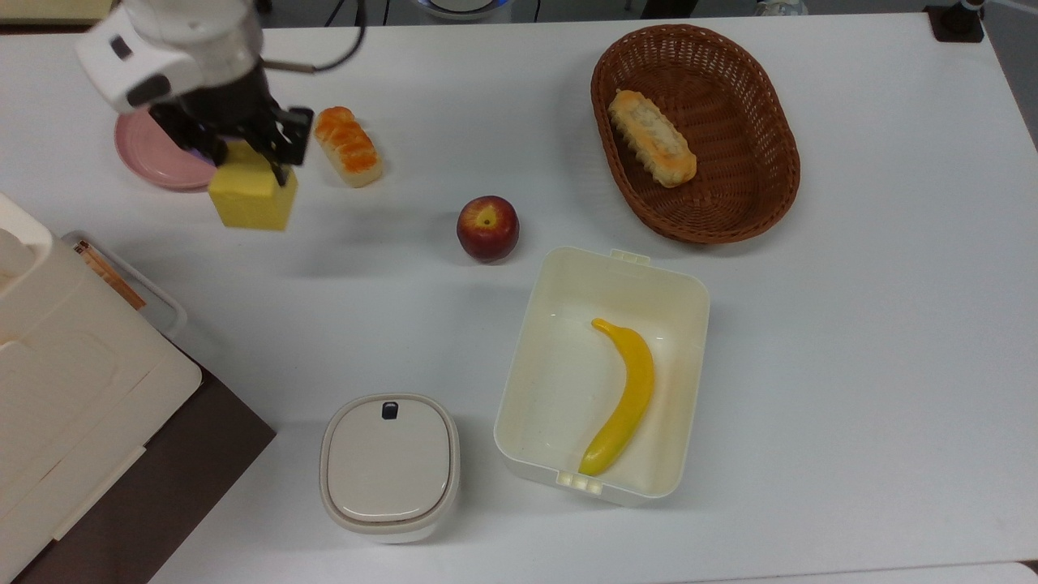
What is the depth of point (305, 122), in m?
0.639
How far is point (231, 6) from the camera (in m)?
0.505
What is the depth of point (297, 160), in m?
0.675
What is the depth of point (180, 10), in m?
0.483
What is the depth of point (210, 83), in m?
0.543
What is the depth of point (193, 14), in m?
0.488
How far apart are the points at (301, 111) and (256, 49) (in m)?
0.093
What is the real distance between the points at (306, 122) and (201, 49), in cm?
13.4
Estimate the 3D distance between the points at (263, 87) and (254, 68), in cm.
2.0
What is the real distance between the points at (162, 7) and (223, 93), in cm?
9.4
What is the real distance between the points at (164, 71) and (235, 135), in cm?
13.7
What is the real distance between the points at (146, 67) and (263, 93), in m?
0.109
